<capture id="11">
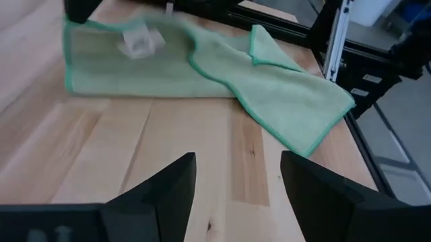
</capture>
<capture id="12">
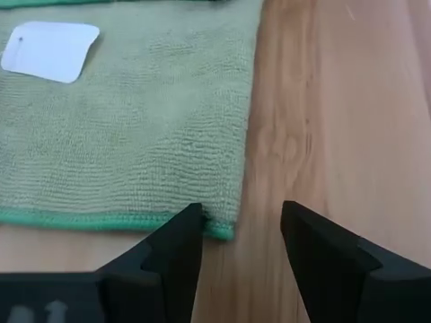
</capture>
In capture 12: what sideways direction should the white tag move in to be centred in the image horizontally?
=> Right
